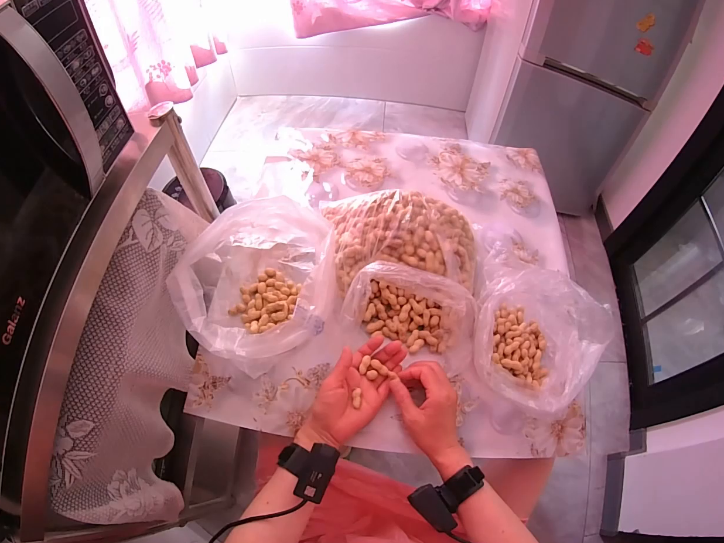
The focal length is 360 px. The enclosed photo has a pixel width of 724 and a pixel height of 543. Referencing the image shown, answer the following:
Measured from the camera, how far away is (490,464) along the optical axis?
0.487 m

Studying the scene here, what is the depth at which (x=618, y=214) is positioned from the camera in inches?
48.71

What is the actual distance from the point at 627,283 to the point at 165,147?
1.553m

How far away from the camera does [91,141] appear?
0.251 m

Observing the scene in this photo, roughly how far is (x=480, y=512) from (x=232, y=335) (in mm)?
396

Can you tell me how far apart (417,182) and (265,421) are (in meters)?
0.499

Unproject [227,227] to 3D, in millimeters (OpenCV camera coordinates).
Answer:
(-198, -66, 500)

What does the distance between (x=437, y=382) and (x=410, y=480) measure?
0.689m

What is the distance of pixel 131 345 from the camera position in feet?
1.174

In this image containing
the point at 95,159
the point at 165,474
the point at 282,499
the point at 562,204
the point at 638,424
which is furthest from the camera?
the point at 562,204

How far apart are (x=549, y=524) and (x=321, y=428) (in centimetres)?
93.3

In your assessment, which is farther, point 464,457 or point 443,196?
point 443,196

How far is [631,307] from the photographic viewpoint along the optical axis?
111.5cm

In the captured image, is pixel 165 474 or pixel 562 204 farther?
pixel 562 204

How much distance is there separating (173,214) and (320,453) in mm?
389

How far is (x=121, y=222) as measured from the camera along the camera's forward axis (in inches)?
13.49

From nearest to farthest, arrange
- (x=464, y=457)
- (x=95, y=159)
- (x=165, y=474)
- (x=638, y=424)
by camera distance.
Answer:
(x=95, y=159)
(x=464, y=457)
(x=165, y=474)
(x=638, y=424)

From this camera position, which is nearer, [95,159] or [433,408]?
[95,159]

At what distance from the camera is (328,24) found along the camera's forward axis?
1.268 metres

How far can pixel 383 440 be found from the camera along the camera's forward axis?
1.489ft

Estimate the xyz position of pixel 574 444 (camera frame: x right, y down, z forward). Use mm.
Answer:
(335, 260, 437)

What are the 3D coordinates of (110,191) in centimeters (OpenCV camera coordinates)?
(-28.6, -9.7, 32.9)

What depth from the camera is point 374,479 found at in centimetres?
48.9
